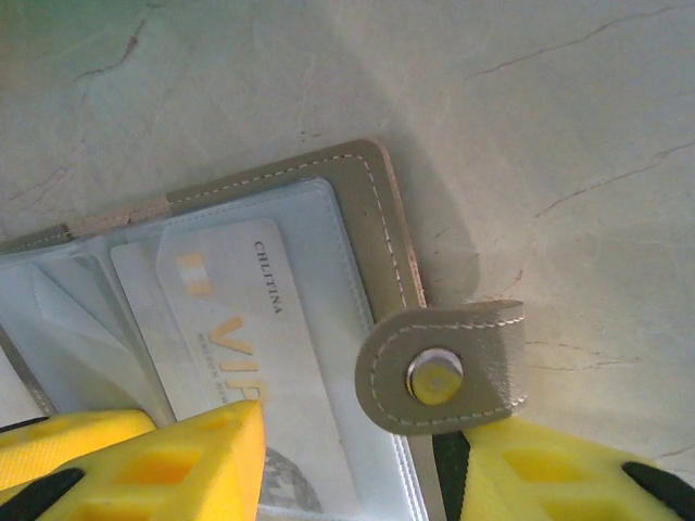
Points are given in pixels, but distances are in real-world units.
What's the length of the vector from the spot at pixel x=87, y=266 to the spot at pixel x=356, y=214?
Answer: 8.0 cm
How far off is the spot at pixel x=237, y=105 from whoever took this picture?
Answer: 9.8 cm
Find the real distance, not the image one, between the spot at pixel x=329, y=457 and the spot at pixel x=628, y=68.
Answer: 10.8 cm
